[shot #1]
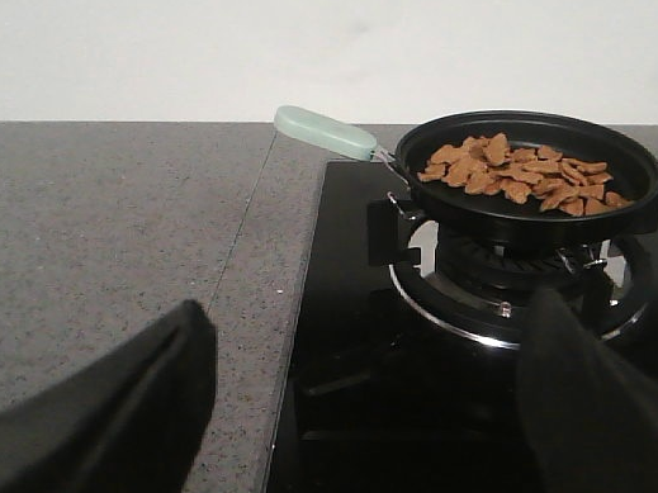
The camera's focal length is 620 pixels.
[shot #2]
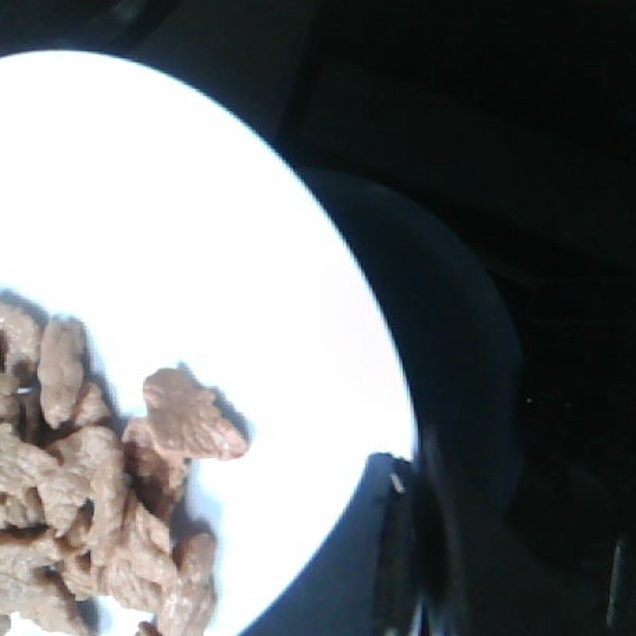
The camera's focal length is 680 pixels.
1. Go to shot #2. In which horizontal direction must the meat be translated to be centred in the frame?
Right
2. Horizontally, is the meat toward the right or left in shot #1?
Right
